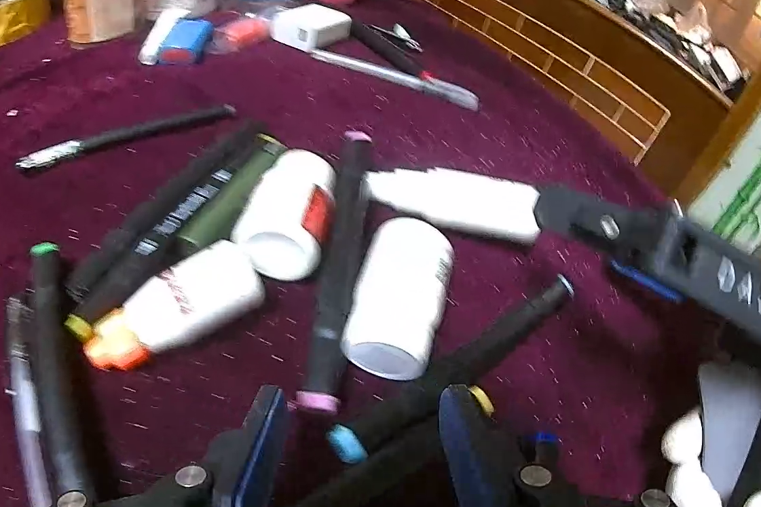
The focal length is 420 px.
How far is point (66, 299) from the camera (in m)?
0.15
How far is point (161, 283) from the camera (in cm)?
14.2
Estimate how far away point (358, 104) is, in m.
0.29
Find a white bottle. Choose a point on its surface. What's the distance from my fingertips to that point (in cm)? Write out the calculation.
Where the fingertips would meet: at (361, 397), depth ≈ 13.1 cm
White bottle: at (396, 298), depth ≈ 15.6 cm
Forward = object depth - fingertip depth = 15.6 - 13.1 = 2.5 cm
Right of the fingertips ≈ 1.3 cm
Down from the fingertips ≈ -3.1 cm
Total distance = sqrt(forward^2 + right^2 + down^2) = sqrt(2.5^2 + 1.3^2 + (-3.1)^2) = 4.2 cm
